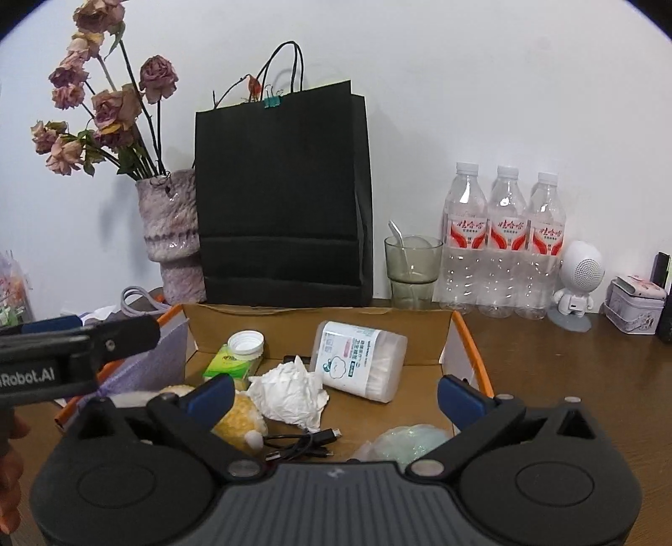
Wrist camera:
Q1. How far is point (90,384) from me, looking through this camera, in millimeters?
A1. It's roughly 91 millimeters from the lens.

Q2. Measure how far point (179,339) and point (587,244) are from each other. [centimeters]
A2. Close to 55.3 centimeters.

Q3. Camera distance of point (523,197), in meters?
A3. Looks like 0.393 meters.

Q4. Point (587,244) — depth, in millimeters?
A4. Around 357 millimeters.

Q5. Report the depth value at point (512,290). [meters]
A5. Point (512,290) sits about 0.423 meters away.

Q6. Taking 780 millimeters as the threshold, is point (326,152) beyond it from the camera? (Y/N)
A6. N

